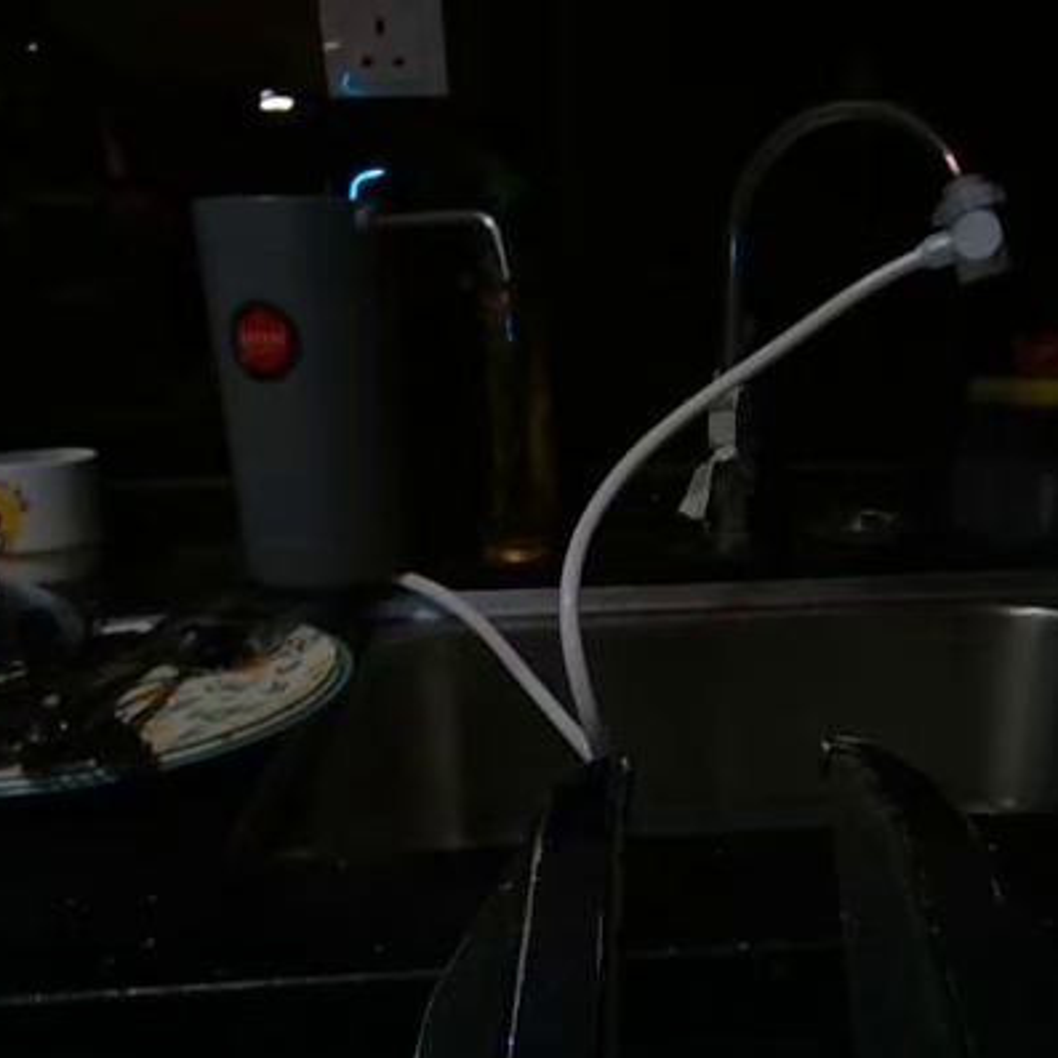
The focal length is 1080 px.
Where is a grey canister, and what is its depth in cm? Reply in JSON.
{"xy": [289, 265], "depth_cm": 62.4}
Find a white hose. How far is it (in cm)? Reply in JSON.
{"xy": [449, 600], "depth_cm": 71.7}
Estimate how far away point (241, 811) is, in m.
0.397
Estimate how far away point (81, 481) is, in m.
0.700
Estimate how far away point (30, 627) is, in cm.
48.2
